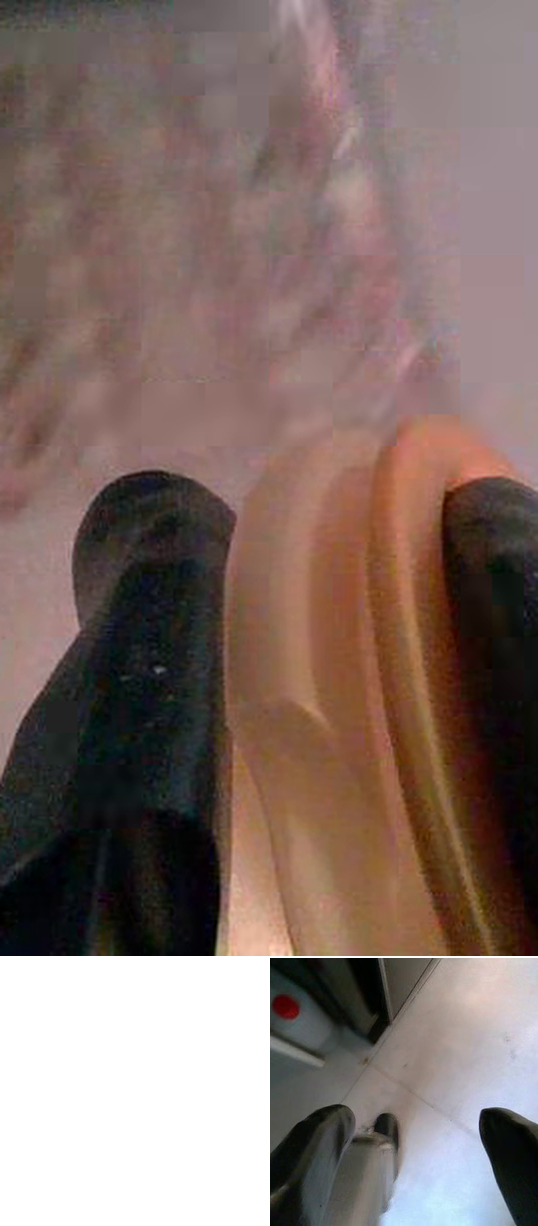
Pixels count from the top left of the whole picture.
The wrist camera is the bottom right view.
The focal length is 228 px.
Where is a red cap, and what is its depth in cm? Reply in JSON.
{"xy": [279, 1009], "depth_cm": 42.0}
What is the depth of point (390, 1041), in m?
0.62
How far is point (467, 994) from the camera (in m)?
0.61
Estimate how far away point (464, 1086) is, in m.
0.61
